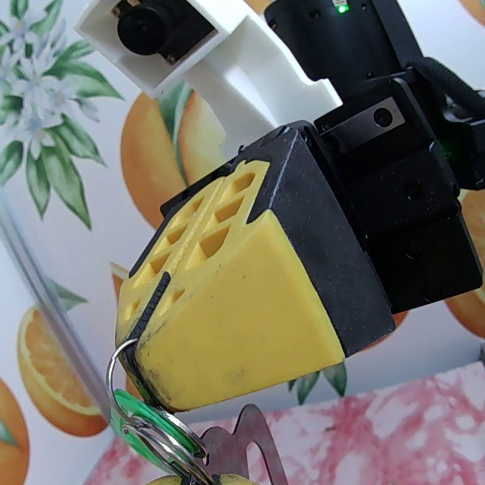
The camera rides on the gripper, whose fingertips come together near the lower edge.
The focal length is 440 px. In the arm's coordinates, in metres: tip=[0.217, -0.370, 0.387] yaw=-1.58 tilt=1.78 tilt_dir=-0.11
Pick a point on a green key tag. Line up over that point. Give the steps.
Green key tag: pixel (132, 406)
Going straight down, the gripper lands at: (175, 477)
Offset right in the picture ~ 0.001 m
Offset up in the picture ~ -0.003 m
Picture right, in the arm's axes = (cos(yaw), sin(yaw)) = (cos(-1.58), sin(-1.58)) = (-0.009, -1.000)
Picture up, in the arm's axes = (-sin(yaw), cos(yaw)) = (1.000, -0.009)
Move = offset right * picture right + offset up * picture up = 0.001 * (-0.009, -1.000) + (-0.003) * (1.000, -0.009) = (-0.003, -0.001) m
Target = tip + move = (0.217, -0.370) + (-0.003, -0.001) = (0.214, -0.371) m
Distance to move = sqrt((-0.003)**2 + (-0.001)**2) = 0.003 m
Already lined up (within 0.02 m)? 0.003 < 0.02, so yes
